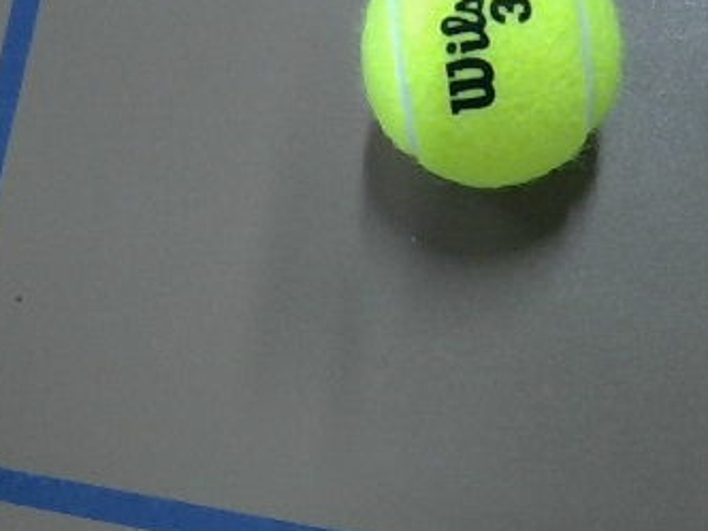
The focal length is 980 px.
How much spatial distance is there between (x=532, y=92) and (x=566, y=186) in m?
0.05

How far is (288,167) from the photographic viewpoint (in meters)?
0.30

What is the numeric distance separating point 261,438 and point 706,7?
18.2 centimetres

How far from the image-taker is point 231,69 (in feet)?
1.02

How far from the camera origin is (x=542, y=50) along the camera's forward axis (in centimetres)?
23.5

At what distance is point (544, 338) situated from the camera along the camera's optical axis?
0.919 ft

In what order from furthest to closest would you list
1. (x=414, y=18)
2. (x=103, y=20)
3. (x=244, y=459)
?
1. (x=103, y=20)
2. (x=244, y=459)
3. (x=414, y=18)

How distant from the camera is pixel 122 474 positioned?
298 millimetres

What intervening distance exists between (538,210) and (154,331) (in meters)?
0.12

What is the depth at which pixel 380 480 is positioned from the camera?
28.3 centimetres

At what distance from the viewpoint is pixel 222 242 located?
30.4cm

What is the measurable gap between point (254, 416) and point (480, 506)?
71mm

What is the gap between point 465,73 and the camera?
9.26 inches

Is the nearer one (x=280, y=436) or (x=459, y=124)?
(x=459, y=124)

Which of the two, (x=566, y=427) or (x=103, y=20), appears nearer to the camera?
(x=566, y=427)

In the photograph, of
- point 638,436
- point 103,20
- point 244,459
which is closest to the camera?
point 638,436

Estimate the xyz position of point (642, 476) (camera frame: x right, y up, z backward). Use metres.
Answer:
(0.080, -0.059, -0.269)

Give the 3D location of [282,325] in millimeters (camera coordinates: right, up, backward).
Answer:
(-21, -18, -296)

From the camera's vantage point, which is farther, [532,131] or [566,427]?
[566,427]

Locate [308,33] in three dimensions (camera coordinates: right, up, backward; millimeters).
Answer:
(-14, 72, -309)

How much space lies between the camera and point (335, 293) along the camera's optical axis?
0.29 m

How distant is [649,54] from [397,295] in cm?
10.2

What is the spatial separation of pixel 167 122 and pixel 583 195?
0.429 feet
